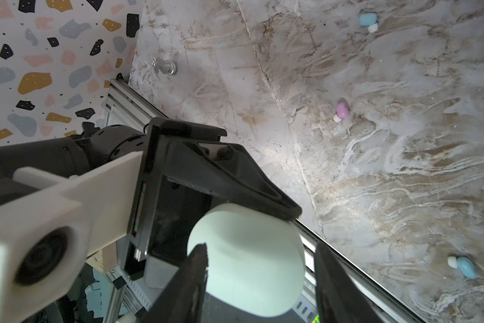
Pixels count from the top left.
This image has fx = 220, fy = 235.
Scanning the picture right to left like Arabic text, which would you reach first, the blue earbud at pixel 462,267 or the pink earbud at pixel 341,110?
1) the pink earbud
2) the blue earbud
2
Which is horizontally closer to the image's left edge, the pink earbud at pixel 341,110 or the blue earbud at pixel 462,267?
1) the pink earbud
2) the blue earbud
1
